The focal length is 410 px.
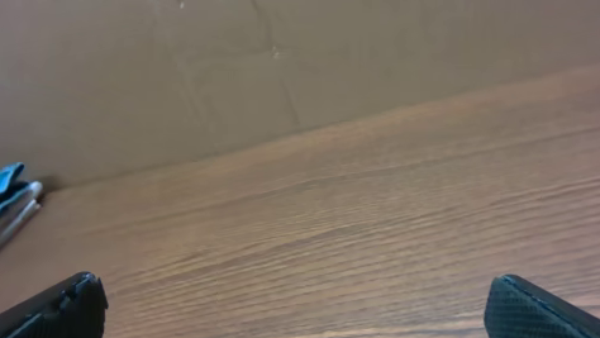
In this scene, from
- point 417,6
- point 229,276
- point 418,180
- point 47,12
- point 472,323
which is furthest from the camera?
point 47,12

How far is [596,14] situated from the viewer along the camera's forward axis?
1.708ft

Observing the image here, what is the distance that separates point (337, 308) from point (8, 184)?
1.931 feet

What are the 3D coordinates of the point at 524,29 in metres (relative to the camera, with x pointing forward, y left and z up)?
(0.537, -0.299, 0.186)

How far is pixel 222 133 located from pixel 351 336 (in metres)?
0.431

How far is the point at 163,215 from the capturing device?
54.9 centimetres

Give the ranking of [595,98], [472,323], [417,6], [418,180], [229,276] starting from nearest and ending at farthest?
[472,323] < [229,276] < [418,180] < [595,98] < [417,6]

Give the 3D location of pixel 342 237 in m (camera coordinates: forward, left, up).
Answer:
(0.403, -0.041, -0.066)

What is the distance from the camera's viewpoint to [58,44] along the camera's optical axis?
0.608 m

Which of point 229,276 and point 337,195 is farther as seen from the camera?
point 337,195

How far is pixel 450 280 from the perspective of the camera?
320mm

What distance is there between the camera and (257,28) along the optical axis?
568 millimetres

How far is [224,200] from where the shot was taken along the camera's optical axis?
53.6 centimetres

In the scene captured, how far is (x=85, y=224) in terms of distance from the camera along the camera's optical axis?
59.9 cm

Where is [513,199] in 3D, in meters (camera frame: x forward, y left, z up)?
(0.373, -0.192, -0.027)

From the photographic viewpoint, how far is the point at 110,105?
65.5cm

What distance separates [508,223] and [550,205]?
0.040 meters

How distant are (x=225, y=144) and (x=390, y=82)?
0.279 m

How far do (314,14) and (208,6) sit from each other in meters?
0.149

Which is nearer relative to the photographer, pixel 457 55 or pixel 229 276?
pixel 229 276

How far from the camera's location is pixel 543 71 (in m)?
0.563

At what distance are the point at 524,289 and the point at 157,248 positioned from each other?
46.0cm

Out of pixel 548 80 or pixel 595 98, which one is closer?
pixel 595 98
